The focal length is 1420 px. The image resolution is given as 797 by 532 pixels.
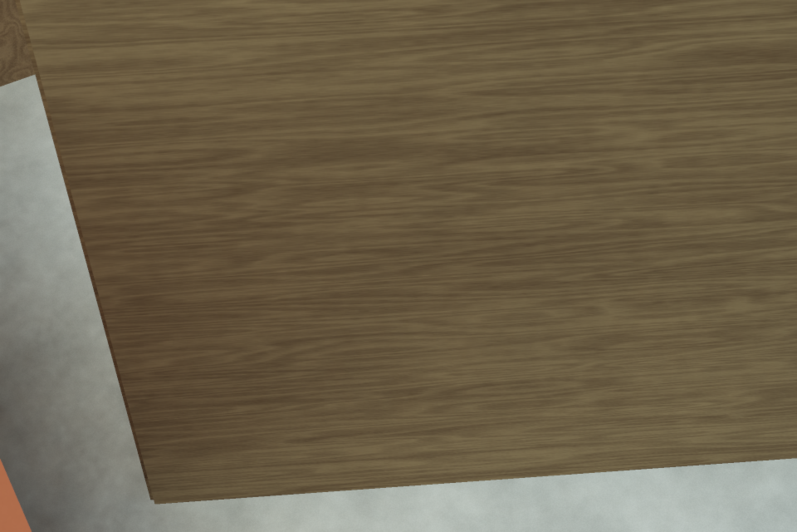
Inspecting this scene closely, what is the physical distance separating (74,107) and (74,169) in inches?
1.65

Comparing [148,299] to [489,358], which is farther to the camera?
[489,358]

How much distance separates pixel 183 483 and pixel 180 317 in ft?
0.590

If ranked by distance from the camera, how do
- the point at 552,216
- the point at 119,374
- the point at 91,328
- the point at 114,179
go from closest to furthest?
the point at 114,179 → the point at 552,216 → the point at 119,374 → the point at 91,328

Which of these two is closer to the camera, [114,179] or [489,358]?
[114,179]

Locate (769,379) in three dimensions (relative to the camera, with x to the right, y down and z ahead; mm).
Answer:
(232, 71, 890)

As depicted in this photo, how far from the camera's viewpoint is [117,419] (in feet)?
3.245

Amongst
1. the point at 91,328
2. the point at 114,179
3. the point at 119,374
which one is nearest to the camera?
the point at 114,179

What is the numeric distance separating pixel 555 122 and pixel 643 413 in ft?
0.926

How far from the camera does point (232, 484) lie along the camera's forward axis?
0.935 meters

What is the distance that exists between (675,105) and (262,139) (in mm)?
201

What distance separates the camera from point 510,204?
739mm

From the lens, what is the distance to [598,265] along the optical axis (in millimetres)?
785

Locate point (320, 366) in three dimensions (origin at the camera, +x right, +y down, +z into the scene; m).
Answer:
(-0.046, 0.060, 0.839)

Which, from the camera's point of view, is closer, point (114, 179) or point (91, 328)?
point (114, 179)

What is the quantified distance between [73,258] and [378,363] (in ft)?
1.119

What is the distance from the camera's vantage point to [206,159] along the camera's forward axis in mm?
694

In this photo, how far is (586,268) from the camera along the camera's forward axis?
0.786 m

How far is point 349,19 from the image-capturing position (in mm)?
632

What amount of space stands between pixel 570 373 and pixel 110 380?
34.2 centimetres

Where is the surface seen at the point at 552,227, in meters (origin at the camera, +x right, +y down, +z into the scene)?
(0.082, -0.021, 0.756)

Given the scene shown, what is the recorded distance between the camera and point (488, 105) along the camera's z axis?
0.681 m

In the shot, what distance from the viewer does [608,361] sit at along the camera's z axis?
0.859 m
